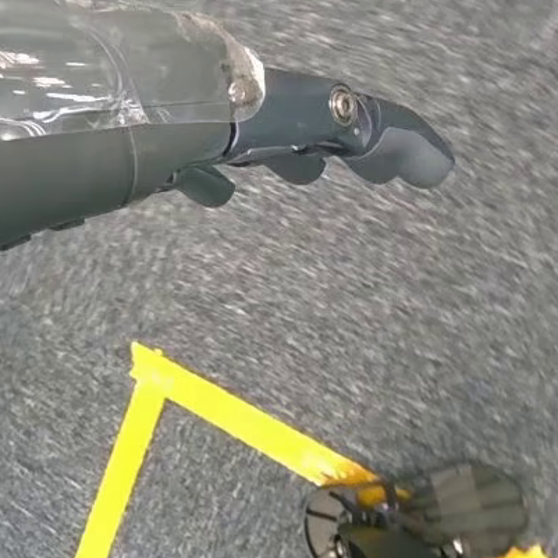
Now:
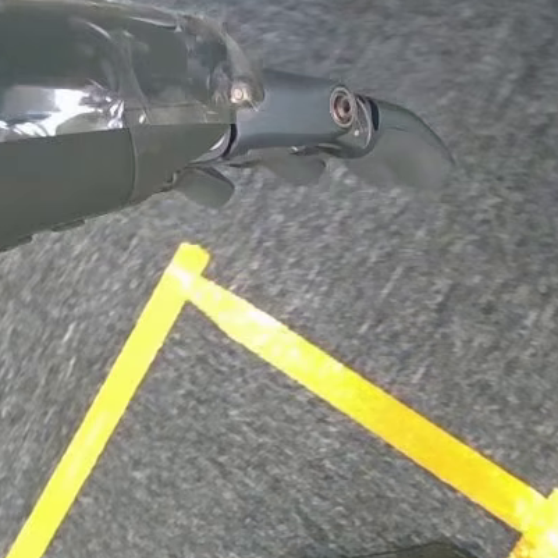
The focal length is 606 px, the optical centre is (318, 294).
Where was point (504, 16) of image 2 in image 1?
out of view
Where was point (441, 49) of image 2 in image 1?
out of view
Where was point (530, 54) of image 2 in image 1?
out of view
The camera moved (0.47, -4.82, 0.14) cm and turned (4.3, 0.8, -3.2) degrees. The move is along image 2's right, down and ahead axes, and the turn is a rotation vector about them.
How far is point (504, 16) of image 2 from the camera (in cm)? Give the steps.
In image 1: out of view, so can't triangulate
Depth by eye: about 51.8 cm
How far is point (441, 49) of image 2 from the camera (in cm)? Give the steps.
In image 1: out of view, so can't triangulate
Depth by eye: about 52.6 cm
